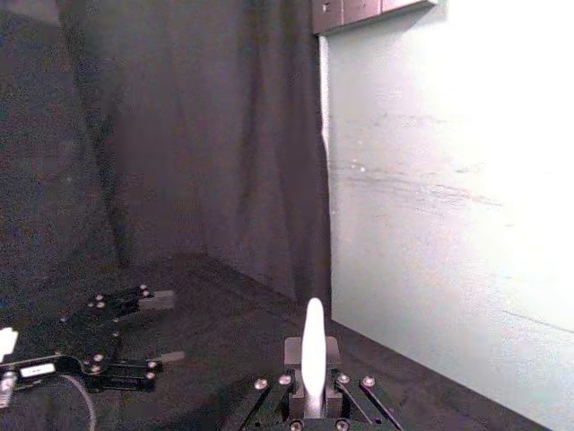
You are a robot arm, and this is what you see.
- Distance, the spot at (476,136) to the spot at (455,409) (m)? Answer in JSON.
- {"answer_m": 0.451}
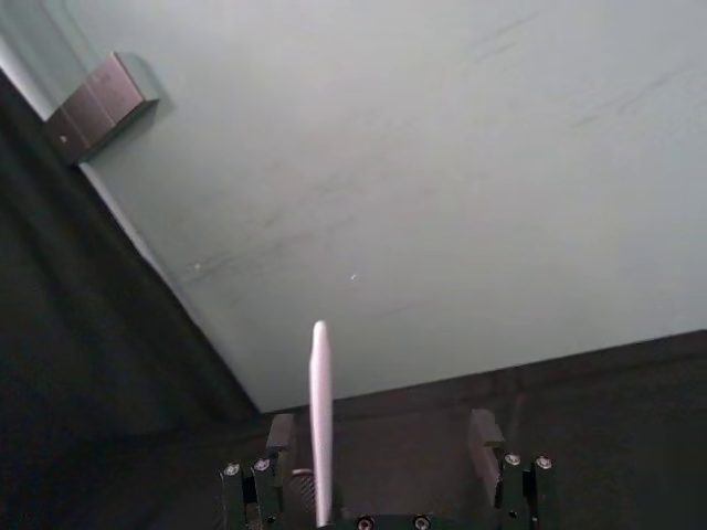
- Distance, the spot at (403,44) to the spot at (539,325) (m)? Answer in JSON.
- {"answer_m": 0.492}
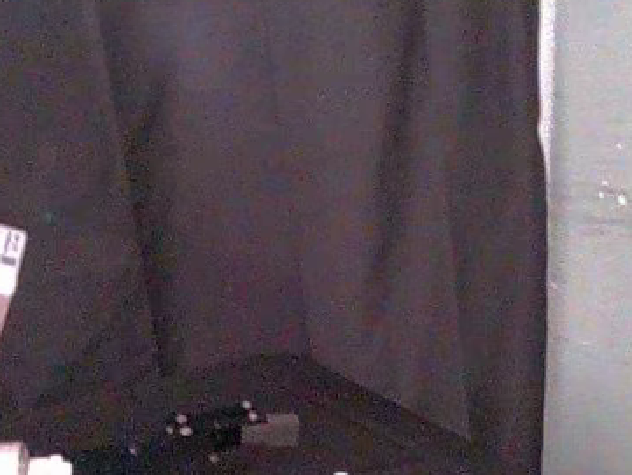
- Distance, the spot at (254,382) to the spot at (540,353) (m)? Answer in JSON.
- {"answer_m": 0.373}
